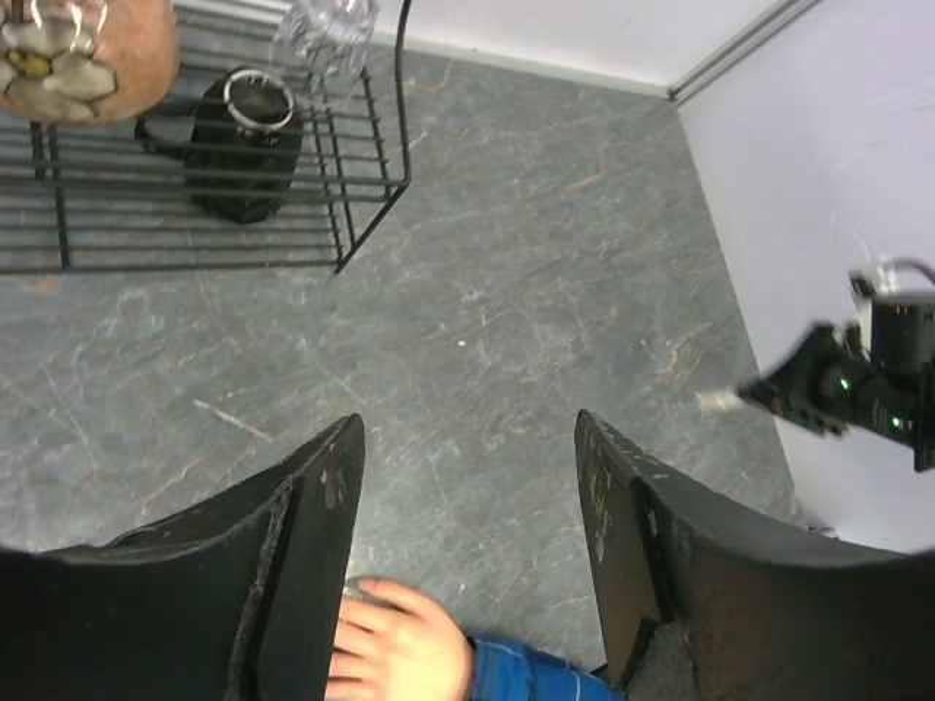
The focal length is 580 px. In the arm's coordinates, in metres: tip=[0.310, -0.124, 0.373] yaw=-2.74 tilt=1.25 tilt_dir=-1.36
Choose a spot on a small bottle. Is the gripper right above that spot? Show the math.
Small bottle: pixel (319, 44)
Spot straight below the gripper: (247, 503)
Gap right in the picture ≈ -0.019 m, ignoring height (the point only appears right of the landing spot because of the viewpoint)
Gap up in the picture ≈ 0.276 m
Picture right, in the arm's axes = (cos(yaw), sin(yaw)) = (cos(-2.74), sin(-2.74)) = (-0.920, -0.391)
Picture up, in the arm's axes = (-sin(yaw), cos(yaw)) = (0.391, -0.920)
Move = gap right × picture right + gap up × picture up = -0.019 × (-0.920, -0.391) + 0.276 × (0.391, -0.920) = (0.125, -0.246) m
Target = tip + move = (0.310, -0.124) + (0.125, -0.246) = (0.435, -0.370) m
Length of the move = √(0.125² + (-0.246)²) = 0.276 m
Lined up (within 0.02 m)? 0.276 ≥ 0.02, so no
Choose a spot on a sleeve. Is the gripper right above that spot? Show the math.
Sleeve: pixel (512, 672)
Spot straight below the gripper: (247, 503)
Gap right in the picture ≈ 0.217 m
Gap up in the picture ≈ -0.133 m
Picture right, in the arm's axes = (cos(yaw), sin(yaw)) = (cos(-2.74), sin(-2.74)) = (-0.920, -0.391)
Picture up, in the arm's axes = (-sin(yaw), cos(yaw)) = (0.391, -0.920)
Move = gap right × picture right + gap up × picture up = 0.217 × (-0.920, -0.391) + (-0.133) × (0.391, -0.920) = (-0.252, 0.038) m
Target = tip + move = (0.310, -0.124) + (-0.252, 0.038) = (0.058, -0.086) m
Length of the move = √((-0.252)² + 0.038²) = 0.255 m
Lined up (within 0.02 m)? 0.255 ≥ 0.02, so no
